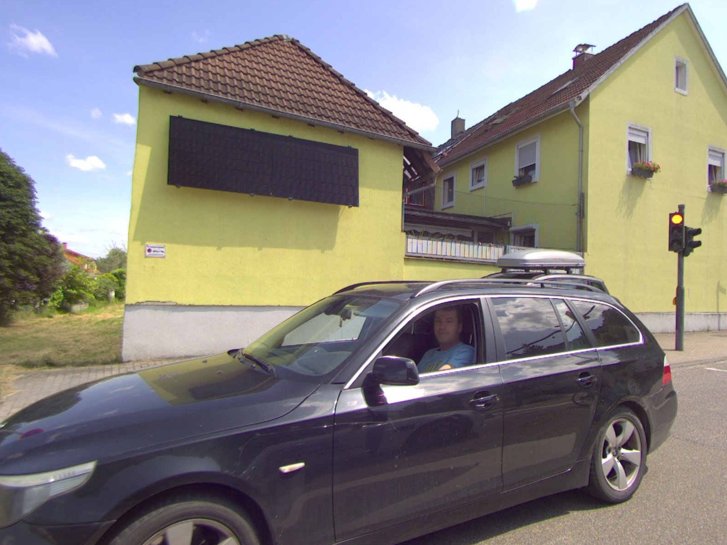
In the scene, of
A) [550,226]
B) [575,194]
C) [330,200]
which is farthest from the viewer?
[550,226]

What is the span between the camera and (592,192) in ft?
40.4

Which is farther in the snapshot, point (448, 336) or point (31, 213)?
point (31, 213)

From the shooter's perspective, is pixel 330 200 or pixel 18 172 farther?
pixel 18 172

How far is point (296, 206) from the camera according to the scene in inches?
336

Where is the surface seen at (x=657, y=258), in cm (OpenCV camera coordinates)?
(884, -42, 1356)

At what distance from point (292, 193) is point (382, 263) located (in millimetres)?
2345

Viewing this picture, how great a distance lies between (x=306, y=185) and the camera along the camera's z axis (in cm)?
838

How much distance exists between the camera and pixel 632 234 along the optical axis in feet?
42.6

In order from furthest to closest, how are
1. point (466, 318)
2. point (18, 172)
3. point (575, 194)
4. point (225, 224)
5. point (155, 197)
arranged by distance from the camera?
point (18, 172) > point (575, 194) > point (225, 224) > point (155, 197) > point (466, 318)

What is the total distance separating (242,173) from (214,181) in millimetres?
505

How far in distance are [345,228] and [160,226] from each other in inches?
133

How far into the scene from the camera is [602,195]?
12.5 m

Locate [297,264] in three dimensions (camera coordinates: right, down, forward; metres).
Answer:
(-1.24, -0.16, 8.54)

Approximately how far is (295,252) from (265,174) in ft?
4.77

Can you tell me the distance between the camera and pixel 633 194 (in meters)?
13.1

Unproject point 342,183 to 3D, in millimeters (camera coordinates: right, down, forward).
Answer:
(-415, -1654, 8791)

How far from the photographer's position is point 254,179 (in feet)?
26.1

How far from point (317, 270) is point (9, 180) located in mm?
32757

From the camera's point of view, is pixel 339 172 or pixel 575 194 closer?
pixel 339 172

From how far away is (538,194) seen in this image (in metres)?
13.8

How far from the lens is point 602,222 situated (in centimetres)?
1240

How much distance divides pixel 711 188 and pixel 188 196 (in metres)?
15.9
